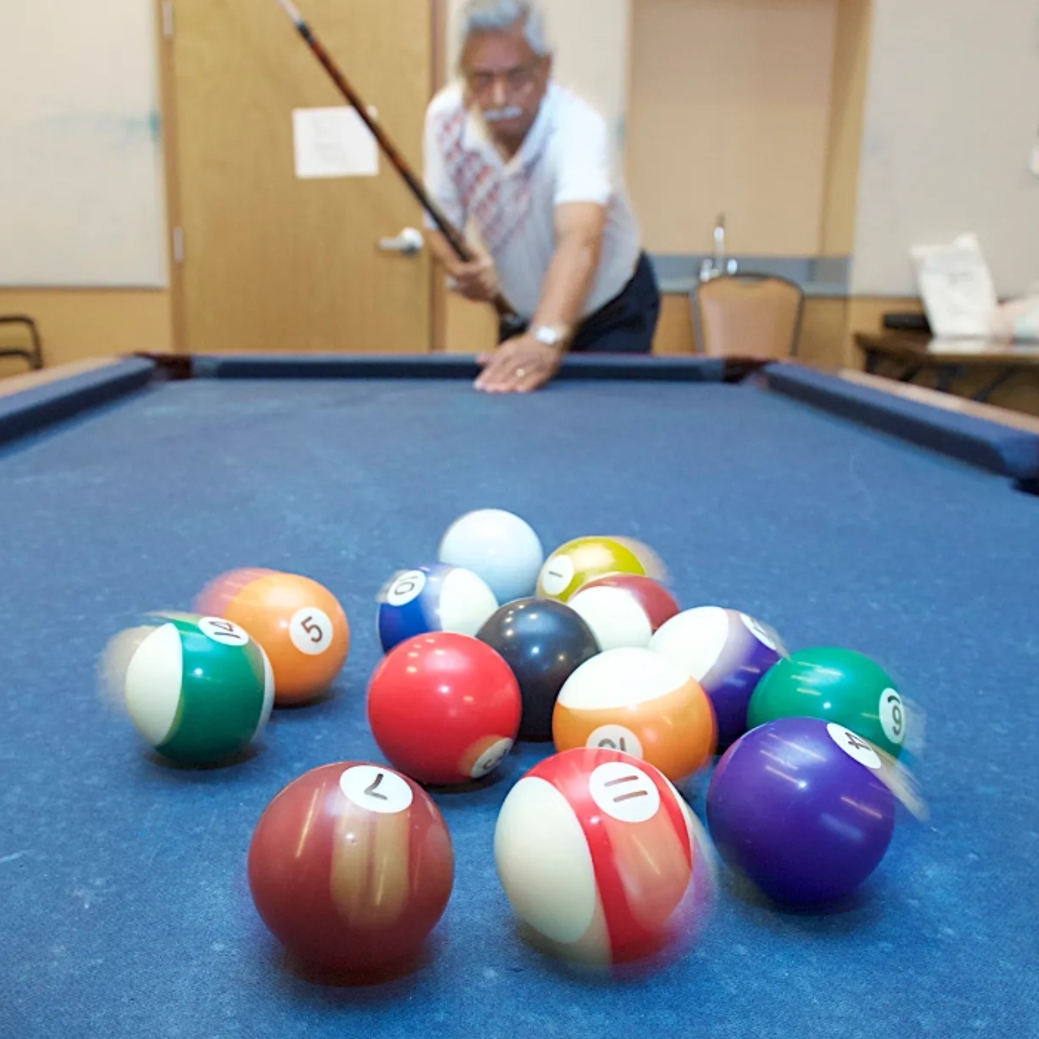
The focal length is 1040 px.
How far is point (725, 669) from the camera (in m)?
0.78
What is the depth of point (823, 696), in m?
0.71
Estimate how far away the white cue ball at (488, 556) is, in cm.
107.2
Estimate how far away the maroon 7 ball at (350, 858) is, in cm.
50.2
